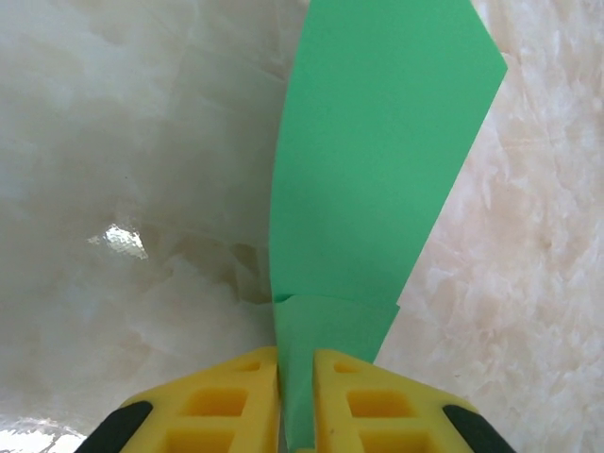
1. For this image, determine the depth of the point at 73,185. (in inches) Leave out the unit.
4.2
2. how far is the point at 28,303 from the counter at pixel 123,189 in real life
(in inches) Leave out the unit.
1.6
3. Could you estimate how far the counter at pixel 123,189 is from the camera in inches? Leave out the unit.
4.4
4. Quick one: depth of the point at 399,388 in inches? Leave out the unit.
2.7
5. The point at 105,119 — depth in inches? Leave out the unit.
4.3
